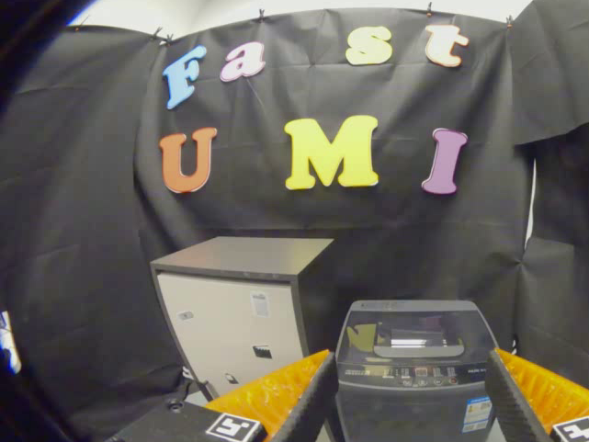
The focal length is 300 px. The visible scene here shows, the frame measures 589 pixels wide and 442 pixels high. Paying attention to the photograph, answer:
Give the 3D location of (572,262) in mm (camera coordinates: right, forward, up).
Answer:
(855, 615, -145)

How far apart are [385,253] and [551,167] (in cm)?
74.4

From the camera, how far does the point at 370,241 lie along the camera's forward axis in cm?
111.6

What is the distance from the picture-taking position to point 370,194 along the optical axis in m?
1.089

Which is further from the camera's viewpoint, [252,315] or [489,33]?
[489,33]

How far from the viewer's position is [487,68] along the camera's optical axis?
86.3 centimetres

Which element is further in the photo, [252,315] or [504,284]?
[504,284]

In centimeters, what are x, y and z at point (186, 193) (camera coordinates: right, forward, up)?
(-51.5, 128.4, 14.4)

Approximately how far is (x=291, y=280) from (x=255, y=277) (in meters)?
0.068

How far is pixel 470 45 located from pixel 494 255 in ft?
3.431

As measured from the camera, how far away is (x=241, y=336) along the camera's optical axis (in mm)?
577

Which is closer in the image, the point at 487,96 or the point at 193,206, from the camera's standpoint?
the point at 487,96

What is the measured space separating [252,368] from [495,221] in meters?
1.023

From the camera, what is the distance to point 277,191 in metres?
1.182

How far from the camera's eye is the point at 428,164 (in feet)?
3.317

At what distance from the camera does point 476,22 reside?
33.12 inches

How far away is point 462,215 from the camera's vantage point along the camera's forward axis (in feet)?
3.281
